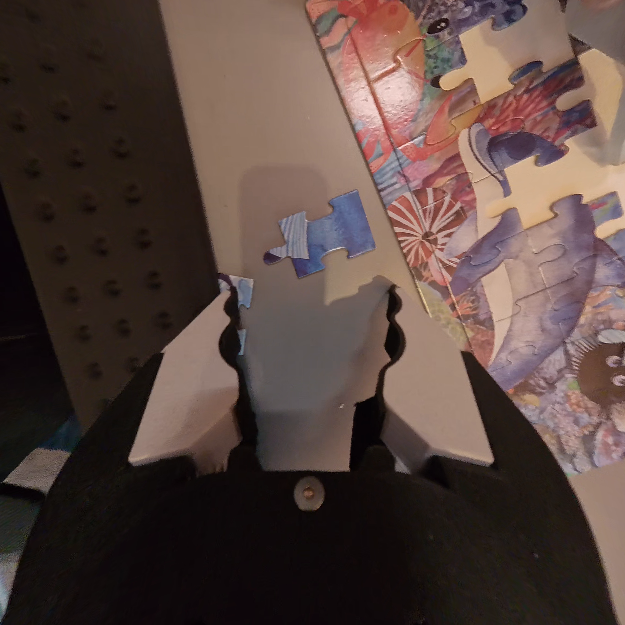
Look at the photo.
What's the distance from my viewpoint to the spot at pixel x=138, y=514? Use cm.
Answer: I'd say 4.9cm.
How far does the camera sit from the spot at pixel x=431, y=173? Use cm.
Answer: That's 13.9cm.
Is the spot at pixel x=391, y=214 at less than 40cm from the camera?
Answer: Yes.
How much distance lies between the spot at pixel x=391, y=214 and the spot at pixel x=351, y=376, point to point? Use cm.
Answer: About 9.6cm apart.
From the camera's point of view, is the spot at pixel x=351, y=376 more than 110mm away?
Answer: Yes.
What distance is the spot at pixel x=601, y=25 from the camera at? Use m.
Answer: Approximately 0.106m.
